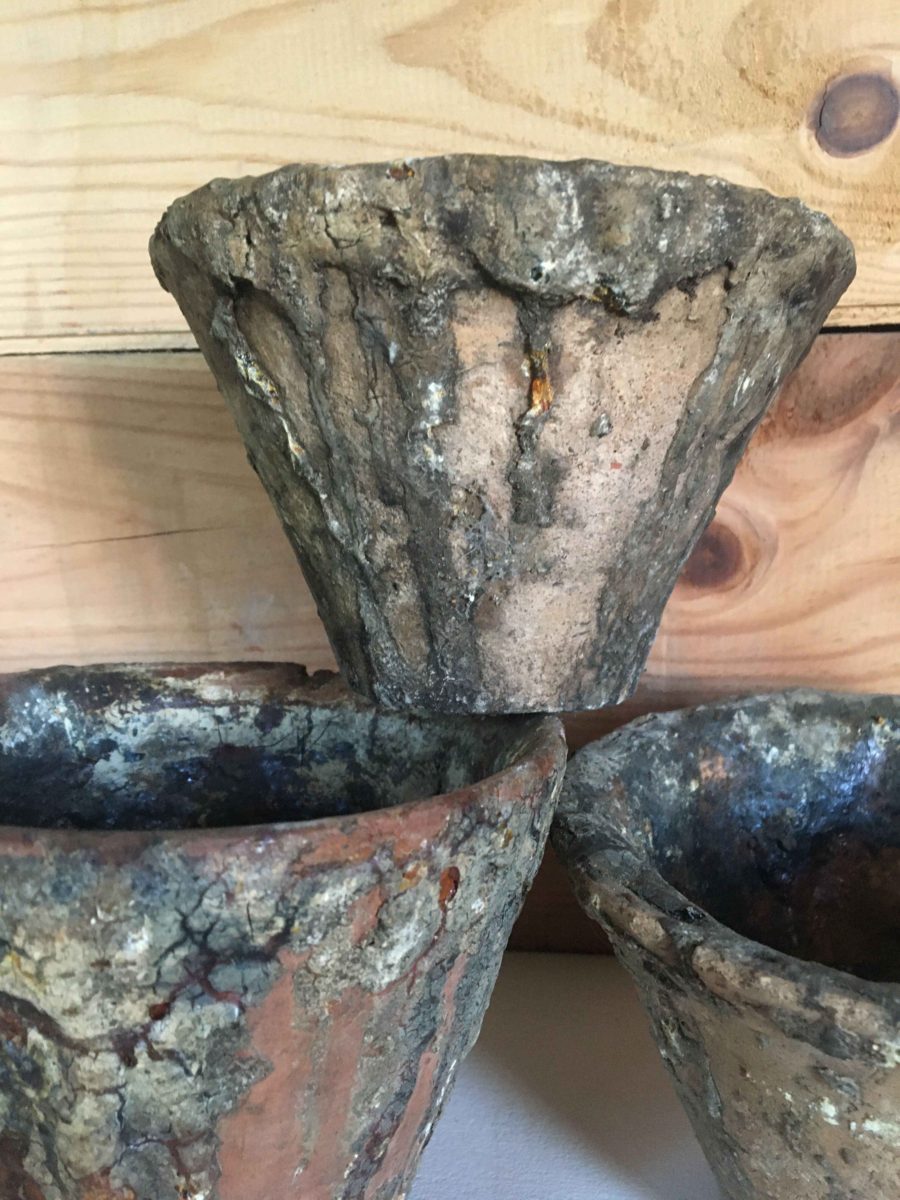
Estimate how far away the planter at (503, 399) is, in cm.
22.2
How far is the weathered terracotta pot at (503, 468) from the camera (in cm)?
22.2
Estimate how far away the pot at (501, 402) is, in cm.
22.2
